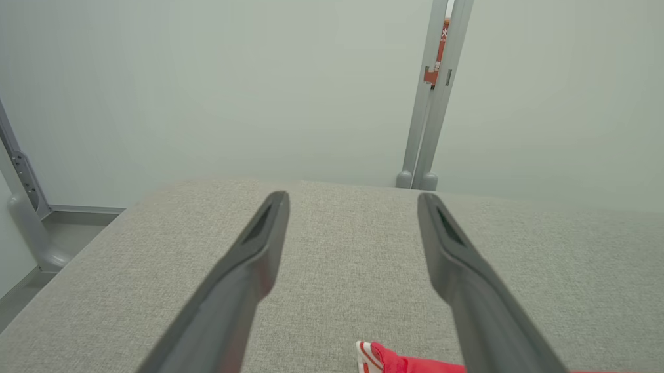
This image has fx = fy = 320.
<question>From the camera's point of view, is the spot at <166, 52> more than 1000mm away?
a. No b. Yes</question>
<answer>a. No</answer>
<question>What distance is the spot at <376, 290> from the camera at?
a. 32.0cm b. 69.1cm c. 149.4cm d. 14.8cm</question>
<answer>a. 32.0cm</answer>
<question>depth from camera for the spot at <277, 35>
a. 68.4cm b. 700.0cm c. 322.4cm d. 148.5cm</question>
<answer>a. 68.4cm</answer>
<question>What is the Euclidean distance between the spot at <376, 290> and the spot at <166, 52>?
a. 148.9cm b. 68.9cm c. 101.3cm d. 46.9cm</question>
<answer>b. 68.9cm</answer>
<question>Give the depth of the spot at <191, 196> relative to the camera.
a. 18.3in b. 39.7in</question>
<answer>a. 18.3in</answer>
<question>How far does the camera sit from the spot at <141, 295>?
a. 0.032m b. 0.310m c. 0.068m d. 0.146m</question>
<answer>b. 0.310m</answer>
